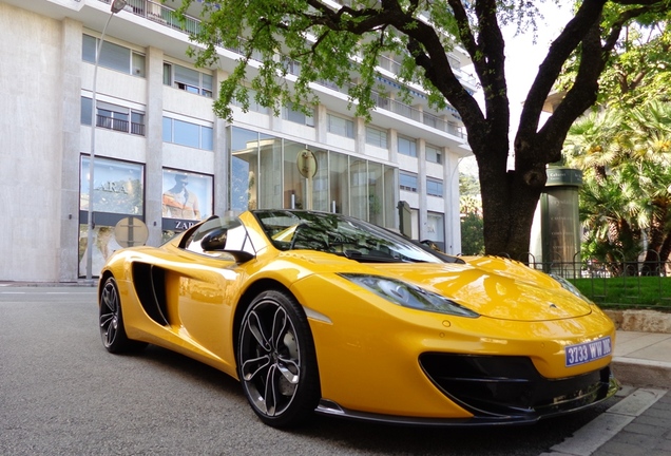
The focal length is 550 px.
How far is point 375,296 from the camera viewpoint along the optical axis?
246 centimetres

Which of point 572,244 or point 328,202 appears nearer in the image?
point 572,244

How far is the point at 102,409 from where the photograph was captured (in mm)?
3037

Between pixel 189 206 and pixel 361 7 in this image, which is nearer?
pixel 361 7

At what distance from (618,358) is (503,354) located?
2.26 meters

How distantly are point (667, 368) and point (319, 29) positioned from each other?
896 cm

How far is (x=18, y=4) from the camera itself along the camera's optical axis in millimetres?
21266

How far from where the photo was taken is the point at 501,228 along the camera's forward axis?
729 cm

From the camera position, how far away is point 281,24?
9.49m

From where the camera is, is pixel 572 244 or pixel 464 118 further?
pixel 572 244

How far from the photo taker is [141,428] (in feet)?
8.96

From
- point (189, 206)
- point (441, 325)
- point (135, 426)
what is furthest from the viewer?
point (189, 206)

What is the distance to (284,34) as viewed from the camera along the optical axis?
9953 mm

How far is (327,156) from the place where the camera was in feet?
95.7

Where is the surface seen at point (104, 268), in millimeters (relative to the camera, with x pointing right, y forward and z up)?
(-2049, 4859, -361)

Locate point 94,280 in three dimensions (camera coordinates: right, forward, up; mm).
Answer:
(-9308, 21109, -2016)

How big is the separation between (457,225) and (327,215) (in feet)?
135

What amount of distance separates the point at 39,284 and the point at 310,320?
1859 cm

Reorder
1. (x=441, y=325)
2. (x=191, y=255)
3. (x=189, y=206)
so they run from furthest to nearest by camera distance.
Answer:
(x=189, y=206) → (x=191, y=255) → (x=441, y=325)

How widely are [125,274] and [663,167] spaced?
14855 millimetres

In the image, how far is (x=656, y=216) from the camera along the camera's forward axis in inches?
549

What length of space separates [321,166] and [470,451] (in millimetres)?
27016

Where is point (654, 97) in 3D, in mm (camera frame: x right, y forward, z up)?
(8852, 15164, 3614)
